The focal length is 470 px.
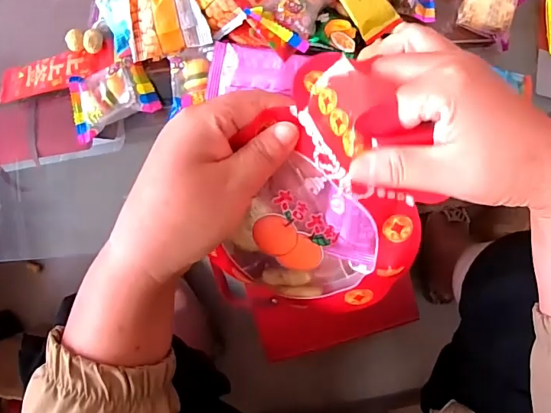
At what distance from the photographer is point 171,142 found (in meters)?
0.256

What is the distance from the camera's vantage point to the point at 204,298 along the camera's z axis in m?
0.815

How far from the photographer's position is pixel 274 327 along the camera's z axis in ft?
1.704

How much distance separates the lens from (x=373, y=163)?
246 mm

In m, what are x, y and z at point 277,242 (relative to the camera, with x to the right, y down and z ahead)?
(0.001, 0.023, 0.305)

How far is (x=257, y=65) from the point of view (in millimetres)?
318

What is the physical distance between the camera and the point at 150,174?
0.254 m

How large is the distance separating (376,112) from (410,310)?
0.352m

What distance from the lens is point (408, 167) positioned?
0.239m

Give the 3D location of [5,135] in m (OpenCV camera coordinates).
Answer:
(-0.386, -0.087, 0.582)

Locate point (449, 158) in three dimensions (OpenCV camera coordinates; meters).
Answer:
(0.088, -0.024, 0.227)

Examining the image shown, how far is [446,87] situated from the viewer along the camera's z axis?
220mm

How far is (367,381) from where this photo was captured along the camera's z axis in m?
0.822
